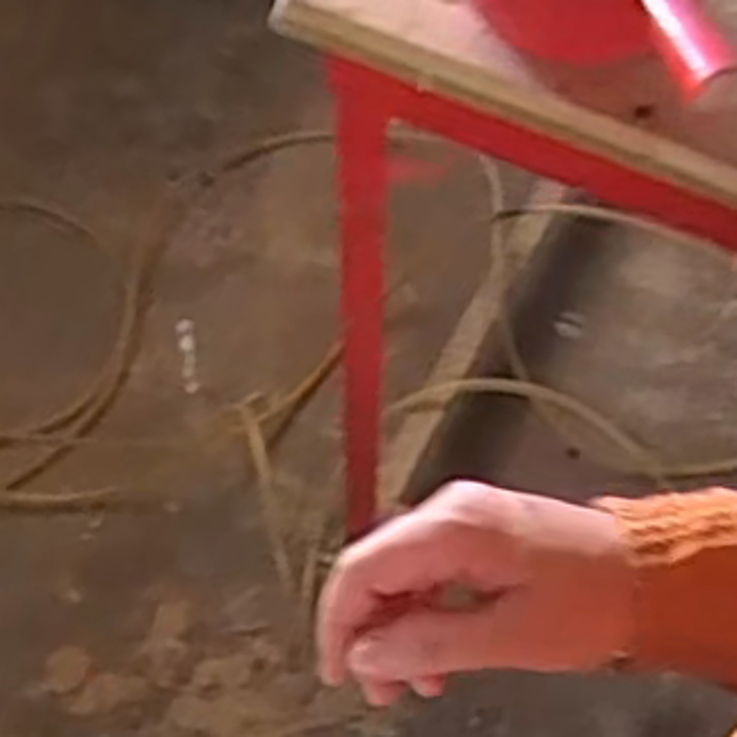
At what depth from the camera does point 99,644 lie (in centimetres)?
150.3

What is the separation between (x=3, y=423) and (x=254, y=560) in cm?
36.1

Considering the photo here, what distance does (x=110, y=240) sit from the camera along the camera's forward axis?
1832mm

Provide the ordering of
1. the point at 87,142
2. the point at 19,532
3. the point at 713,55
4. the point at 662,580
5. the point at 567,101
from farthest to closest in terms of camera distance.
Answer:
the point at 87,142, the point at 19,532, the point at 567,101, the point at 713,55, the point at 662,580

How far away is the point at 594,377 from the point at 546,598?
4.278 ft

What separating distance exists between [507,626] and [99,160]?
1.577 metres

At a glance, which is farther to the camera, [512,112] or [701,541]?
[512,112]

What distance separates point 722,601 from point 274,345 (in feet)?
4.409

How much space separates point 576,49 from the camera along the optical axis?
821mm

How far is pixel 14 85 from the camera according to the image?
1.991 m

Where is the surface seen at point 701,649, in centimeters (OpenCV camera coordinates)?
(11.4, 9.6, 42.9)

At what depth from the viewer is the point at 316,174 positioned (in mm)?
1907

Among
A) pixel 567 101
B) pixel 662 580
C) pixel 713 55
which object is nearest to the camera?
pixel 662 580

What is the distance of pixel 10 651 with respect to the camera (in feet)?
4.924

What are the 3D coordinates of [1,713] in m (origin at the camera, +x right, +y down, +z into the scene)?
(-0.407, 0.384, 1.463)

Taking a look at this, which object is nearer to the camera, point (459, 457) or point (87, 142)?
point (459, 457)

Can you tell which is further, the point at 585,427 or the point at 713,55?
the point at 585,427

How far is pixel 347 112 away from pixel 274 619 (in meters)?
0.783

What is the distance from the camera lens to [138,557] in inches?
61.88

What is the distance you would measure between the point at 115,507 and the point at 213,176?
1.831 ft

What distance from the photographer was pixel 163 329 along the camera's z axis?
177.5 centimetres

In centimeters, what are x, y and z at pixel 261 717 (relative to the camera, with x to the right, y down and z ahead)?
(-12.2, 39.6, 145.8)

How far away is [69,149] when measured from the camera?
191.0 cm
